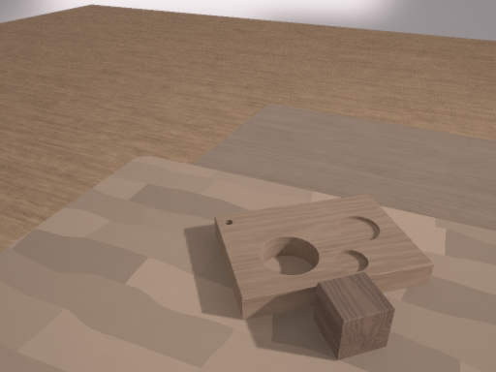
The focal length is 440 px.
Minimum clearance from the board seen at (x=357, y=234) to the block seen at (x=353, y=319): 1.0 cm
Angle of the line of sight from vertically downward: 59 degrees
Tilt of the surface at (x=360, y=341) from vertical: 0 degrees
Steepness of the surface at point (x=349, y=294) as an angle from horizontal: 0 degrees
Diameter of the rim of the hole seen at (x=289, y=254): 4.6 cm
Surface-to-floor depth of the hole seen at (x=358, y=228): 0.3 cm
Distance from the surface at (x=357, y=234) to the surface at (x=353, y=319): 11.5 cm
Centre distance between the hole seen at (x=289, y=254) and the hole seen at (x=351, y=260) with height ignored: 4.7 cm
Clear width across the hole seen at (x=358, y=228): 3.6 cm
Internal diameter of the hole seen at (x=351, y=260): 2.6 cm
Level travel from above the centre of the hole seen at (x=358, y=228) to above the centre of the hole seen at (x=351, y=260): 4.4 cm
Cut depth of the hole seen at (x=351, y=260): 0.4 cm
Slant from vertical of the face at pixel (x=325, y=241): 90 degrees
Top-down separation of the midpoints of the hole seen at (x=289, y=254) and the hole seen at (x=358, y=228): 7.0 cm
